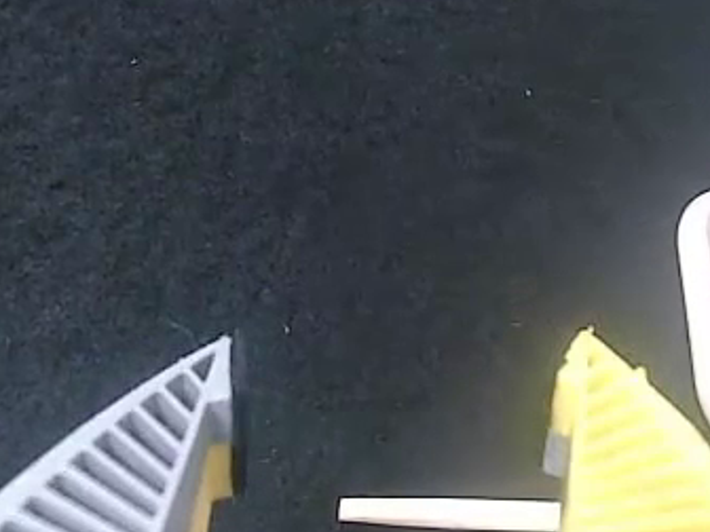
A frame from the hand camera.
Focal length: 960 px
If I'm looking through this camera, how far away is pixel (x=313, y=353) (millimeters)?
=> 204 millimeters
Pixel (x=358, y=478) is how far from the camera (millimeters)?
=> 192 millimeters
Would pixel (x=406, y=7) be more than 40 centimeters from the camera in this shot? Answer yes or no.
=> No
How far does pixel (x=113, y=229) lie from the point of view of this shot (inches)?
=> 8.3 inches
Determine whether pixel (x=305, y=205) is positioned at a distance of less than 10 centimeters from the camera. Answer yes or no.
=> No
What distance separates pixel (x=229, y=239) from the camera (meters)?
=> 0.215 meters
